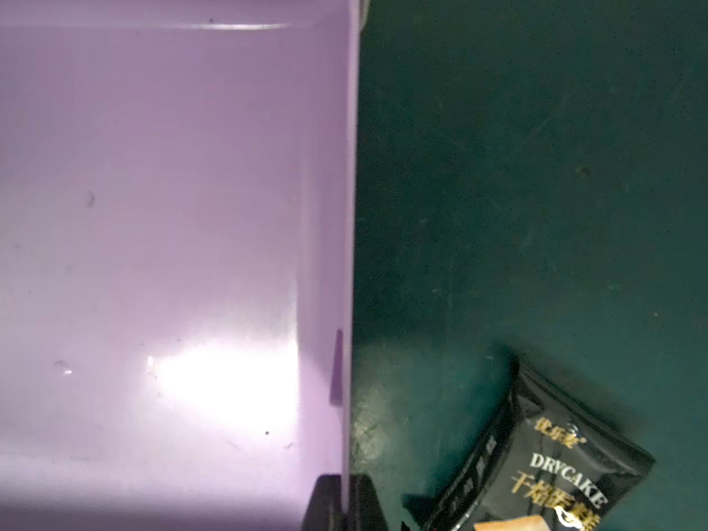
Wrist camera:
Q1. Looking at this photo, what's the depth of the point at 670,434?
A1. Approximately 138 millimetres.

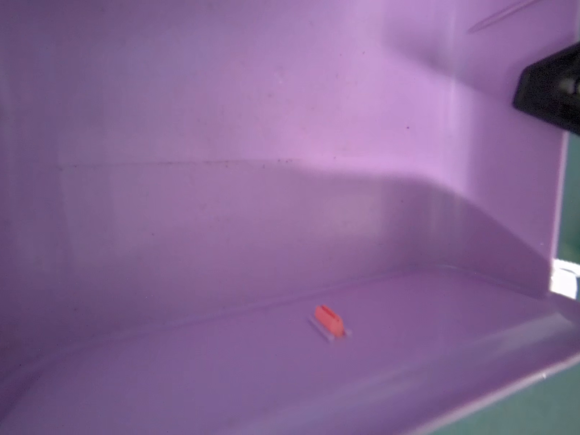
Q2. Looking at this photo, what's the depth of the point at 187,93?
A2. Approximately 92 millimetres.

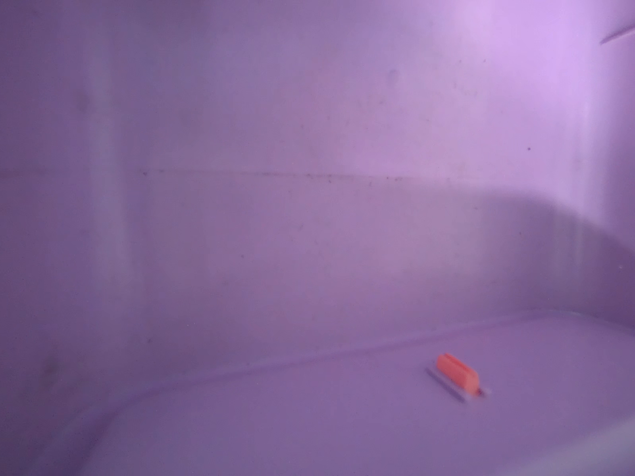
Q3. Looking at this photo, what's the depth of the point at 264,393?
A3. Approximately 80 millimetres.

